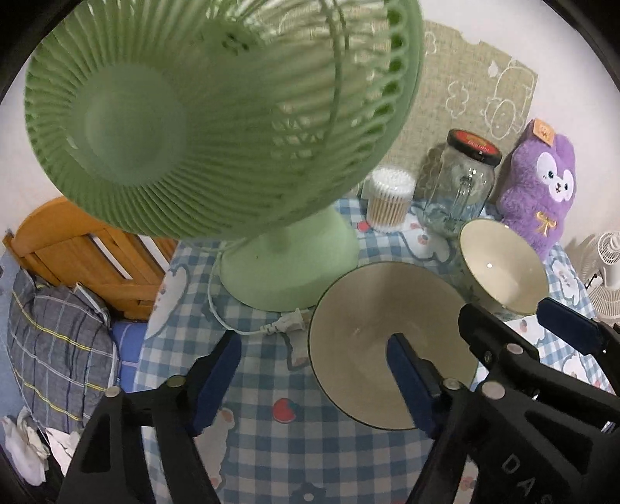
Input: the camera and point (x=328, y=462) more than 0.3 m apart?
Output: No.
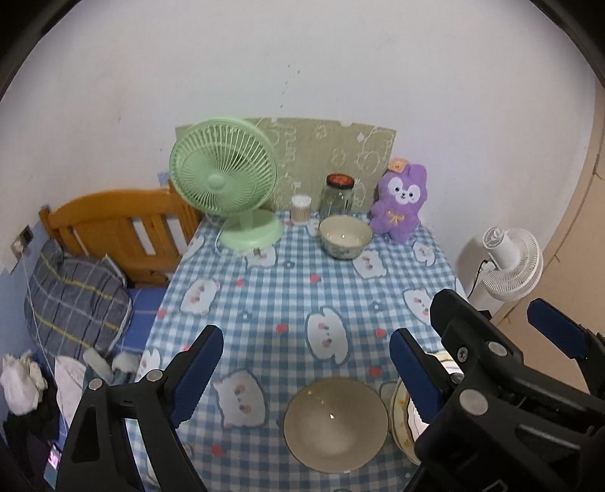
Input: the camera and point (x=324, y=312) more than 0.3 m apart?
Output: Yes.
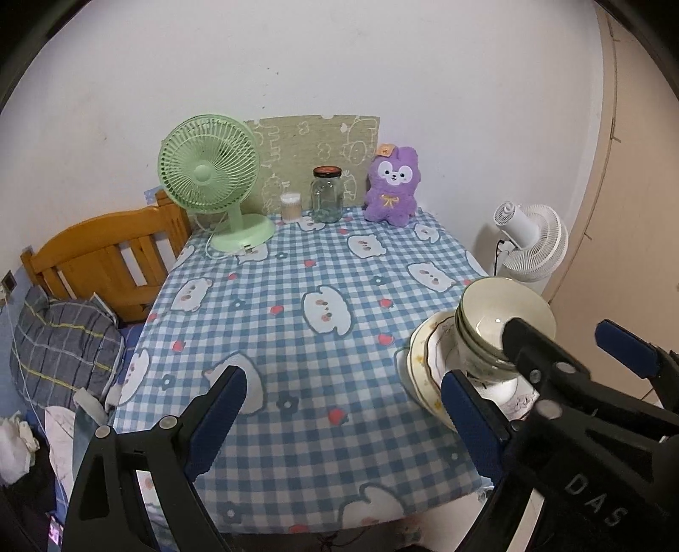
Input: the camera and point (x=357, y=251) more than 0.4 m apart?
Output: Yes.
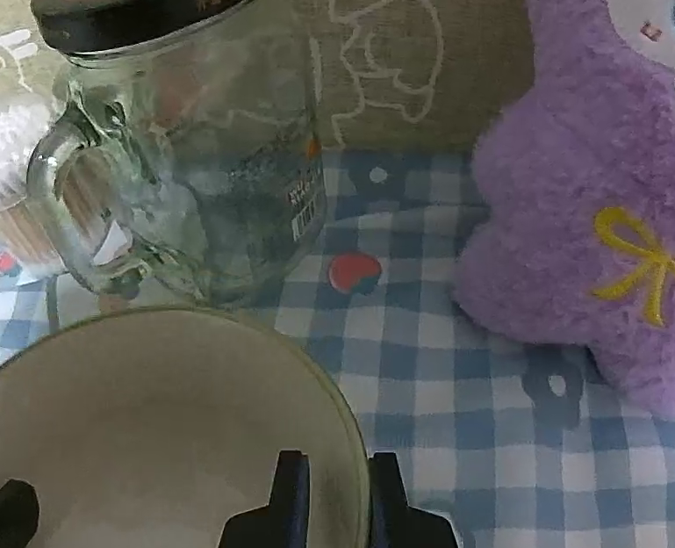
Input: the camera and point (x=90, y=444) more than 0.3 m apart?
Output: No.
